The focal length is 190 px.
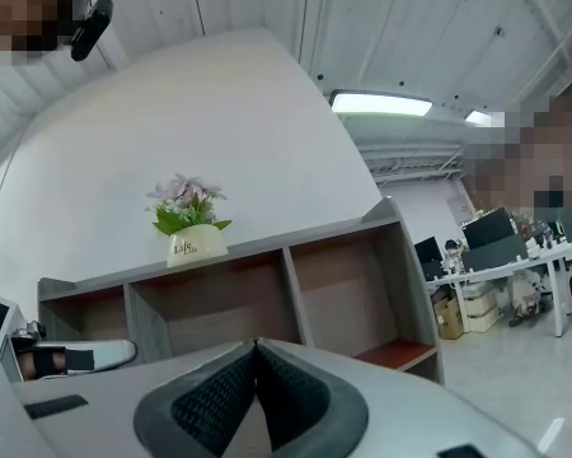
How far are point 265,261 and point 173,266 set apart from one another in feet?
0.617

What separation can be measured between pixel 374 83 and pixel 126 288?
259.4cm

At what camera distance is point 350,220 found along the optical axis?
1.701 ft

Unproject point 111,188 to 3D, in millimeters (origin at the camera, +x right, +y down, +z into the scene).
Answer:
(-563, -147, 475)

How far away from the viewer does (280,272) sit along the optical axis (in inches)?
17.68

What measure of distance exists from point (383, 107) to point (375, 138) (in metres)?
1.113

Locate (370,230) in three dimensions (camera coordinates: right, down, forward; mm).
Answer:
(178, 2, 396)

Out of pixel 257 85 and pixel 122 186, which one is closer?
pixel 122 186

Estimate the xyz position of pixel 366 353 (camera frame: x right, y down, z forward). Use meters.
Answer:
(0.199, 0.286, 0.389)

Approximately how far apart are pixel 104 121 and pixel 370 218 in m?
1.128

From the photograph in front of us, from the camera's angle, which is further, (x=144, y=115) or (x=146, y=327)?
(x=144, y=115)

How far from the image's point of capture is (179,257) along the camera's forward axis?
12.58 inches

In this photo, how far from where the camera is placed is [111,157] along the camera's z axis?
521mm

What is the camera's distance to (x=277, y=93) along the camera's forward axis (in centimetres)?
70.0

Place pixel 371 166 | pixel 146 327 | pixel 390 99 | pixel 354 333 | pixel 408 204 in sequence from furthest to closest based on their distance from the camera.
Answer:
1. pixel 408 204
2. pixel 371 166
3. pixel 390 99
4. pixel 354 333
5. pixel 146 327

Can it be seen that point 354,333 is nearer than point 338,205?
Yes

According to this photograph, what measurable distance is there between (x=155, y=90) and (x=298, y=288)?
3.397 ft

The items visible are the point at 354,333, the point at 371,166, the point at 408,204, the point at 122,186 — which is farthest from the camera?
the point at 408,204

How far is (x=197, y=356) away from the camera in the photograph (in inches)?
2.96

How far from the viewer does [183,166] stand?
528mm

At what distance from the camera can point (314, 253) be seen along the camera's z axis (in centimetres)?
46.5

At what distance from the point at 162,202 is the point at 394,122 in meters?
3.074

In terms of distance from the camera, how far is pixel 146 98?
65.3 cm
